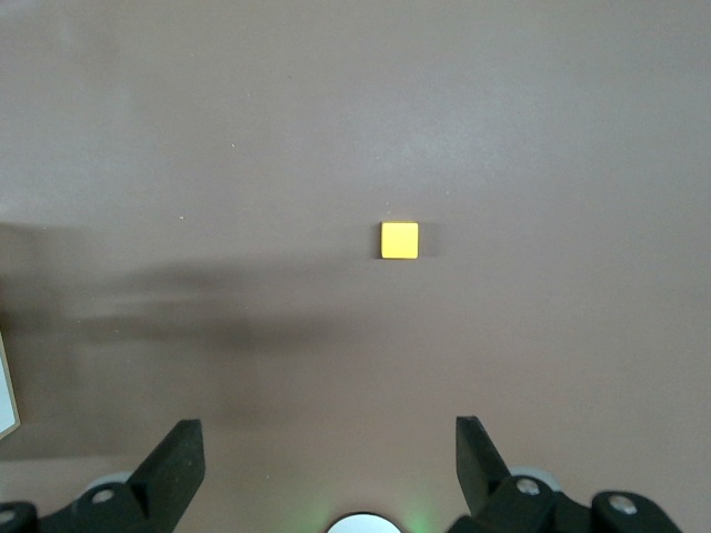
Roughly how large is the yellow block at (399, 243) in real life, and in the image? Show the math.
Physical span ~ 5.3 cm
Edge pixels: (399, 221), (399, 258)
Apparent span = 258 - 221 = 37 px
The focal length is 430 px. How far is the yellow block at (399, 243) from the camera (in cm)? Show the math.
Distance from the camera = focal length * physical span / apparent span = 430 * 5.3 / 37 = 61.6 cm
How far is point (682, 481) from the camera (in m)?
0.711
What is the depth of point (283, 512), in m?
0.746
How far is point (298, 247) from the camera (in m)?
0.667
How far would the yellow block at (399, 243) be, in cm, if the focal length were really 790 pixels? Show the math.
Distance from the camera = focal length * physical span / apparent span = 790 * 5.3 / 37 = 113.2 cm
